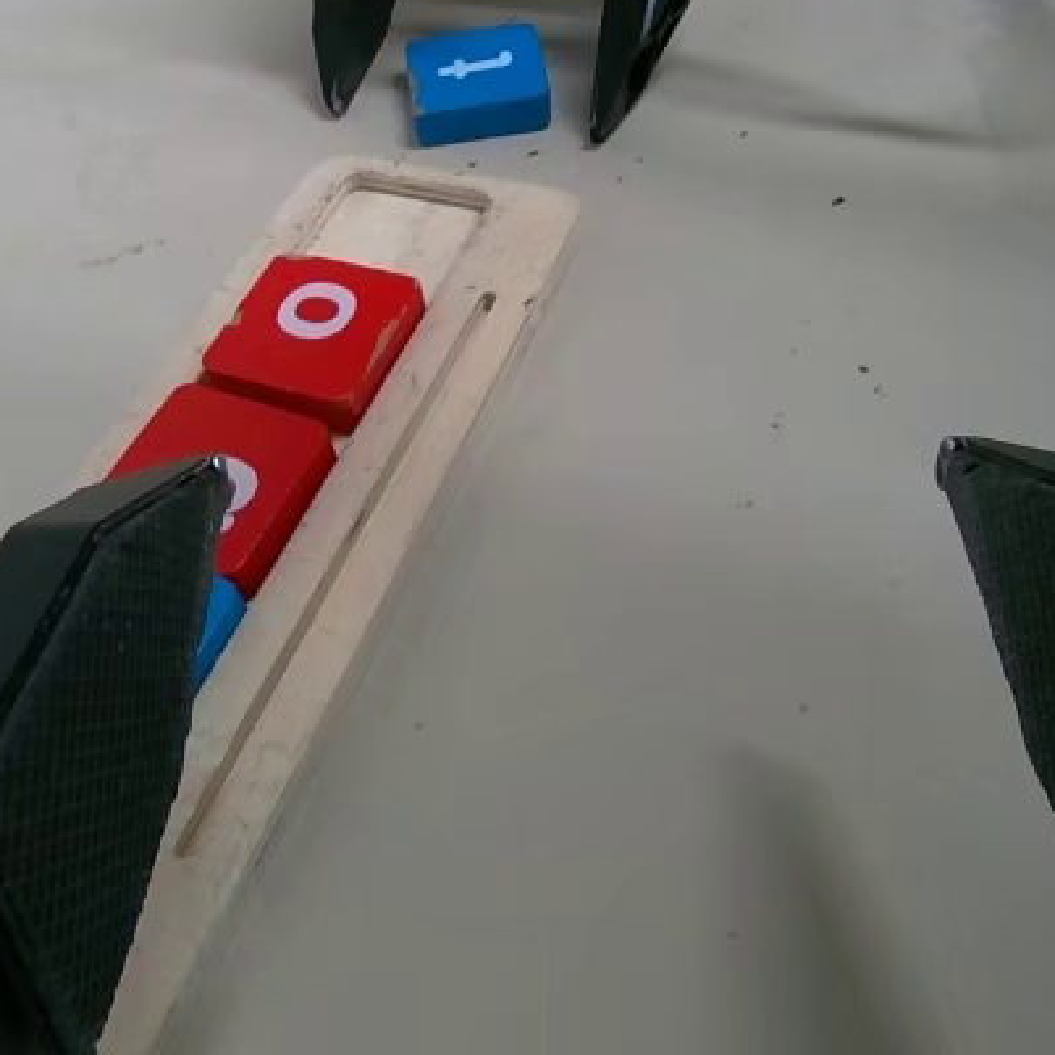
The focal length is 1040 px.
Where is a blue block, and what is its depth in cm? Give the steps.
Location: (481, 82)
Edge pixels: (413, 93), (546, 74)
Span in pixels = √((546 − 413)² + (93 − 74)²) = 134 px
Real span ≈ 3.0 cm
Distance from the camera = focal length × real span ÷ span in pixels = 1040 × 3.0 ÷ 134 = 23.3 cm
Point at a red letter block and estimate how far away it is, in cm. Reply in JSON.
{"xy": [313, 345], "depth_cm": 18.2}
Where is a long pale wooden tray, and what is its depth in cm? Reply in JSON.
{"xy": [486, 242], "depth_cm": 20.4}
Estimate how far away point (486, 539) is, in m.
0.162
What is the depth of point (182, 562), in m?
0.092
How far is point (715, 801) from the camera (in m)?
0.133
